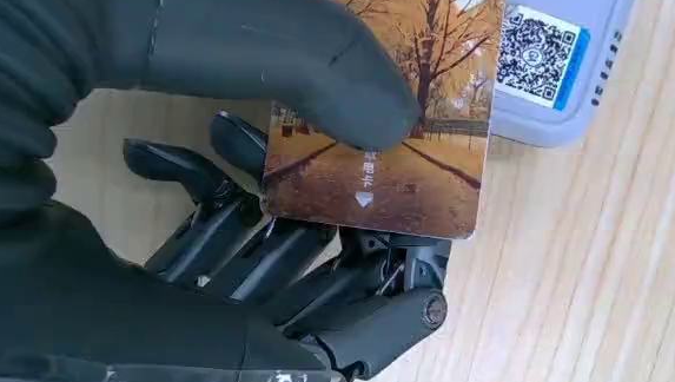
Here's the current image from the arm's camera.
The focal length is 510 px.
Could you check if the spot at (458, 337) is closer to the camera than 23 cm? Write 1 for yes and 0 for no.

1

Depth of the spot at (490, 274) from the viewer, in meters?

About 0.154 m

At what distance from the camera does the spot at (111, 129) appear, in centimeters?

About 16.2 cm

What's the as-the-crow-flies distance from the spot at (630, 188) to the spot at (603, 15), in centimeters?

About 5.9 cm

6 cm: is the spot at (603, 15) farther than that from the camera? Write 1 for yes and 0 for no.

1

